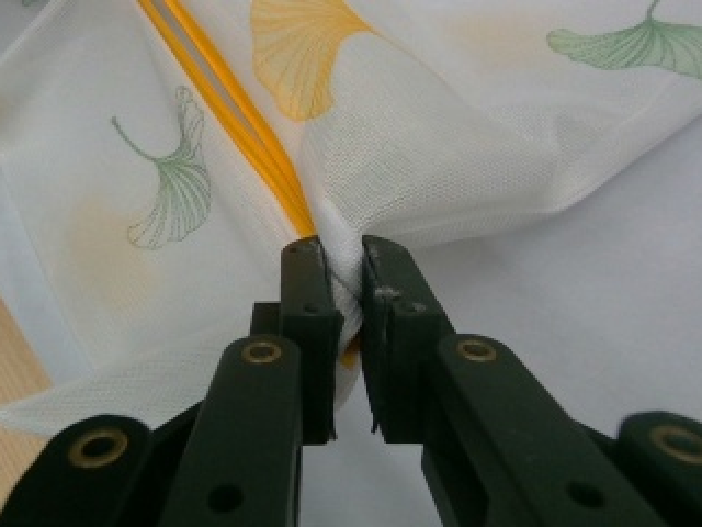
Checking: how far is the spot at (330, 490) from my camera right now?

13.9cm

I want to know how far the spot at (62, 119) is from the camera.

19.3cm

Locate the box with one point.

I can't find the box in this picture.

